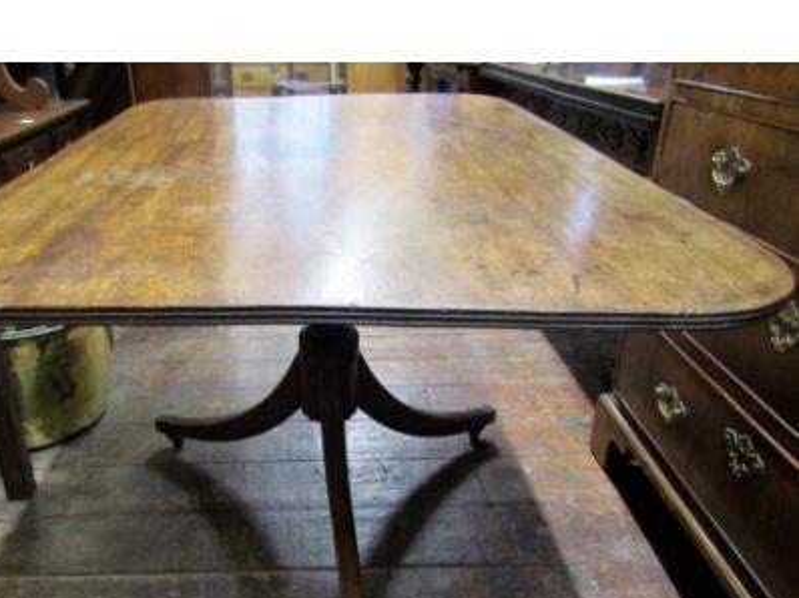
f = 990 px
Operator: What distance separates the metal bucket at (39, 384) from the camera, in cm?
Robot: Roughly 198 centimetres.
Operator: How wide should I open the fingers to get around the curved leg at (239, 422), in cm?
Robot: Approximately 4 centimetres.
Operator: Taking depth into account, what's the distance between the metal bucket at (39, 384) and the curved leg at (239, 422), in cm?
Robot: Estimated: 42 centimetres.
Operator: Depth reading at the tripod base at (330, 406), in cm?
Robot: I'd say 163 centimetres.
